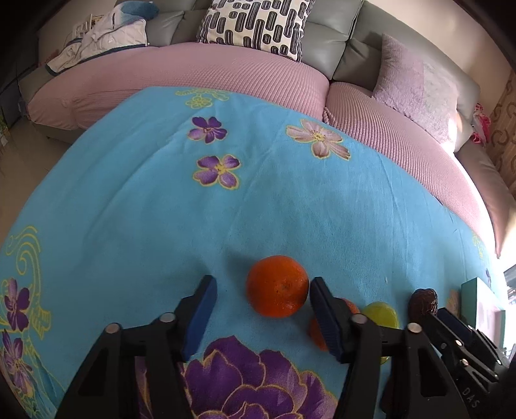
Which object has the greater depth, the green-yellow fruit near <381, 314> or the pink-covered sofa near <193, 74>?
Options: the green-yellow fruit | the pink-covered sofa
the pink-covered sofa

Checking: how far is the green-yellow fruit near <381, 314> from the pink-covered sofa near <193, 74>?
Options: 1502 mm | 845 mm | 475 mm
475 mm

What width must the gripper clear to close on the orange near <277, 285>?
Options: 38 mm | 144 mm | 74 mm
38 mm

